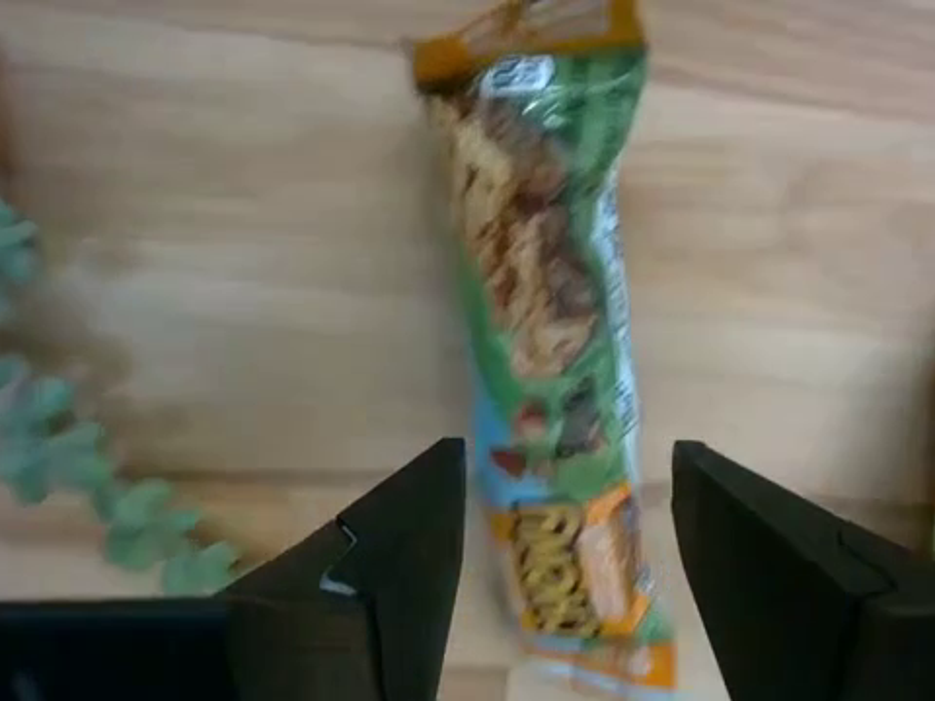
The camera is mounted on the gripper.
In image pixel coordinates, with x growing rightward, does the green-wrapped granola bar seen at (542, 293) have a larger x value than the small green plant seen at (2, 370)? yes
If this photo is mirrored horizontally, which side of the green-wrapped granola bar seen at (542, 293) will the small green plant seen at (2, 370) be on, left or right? right
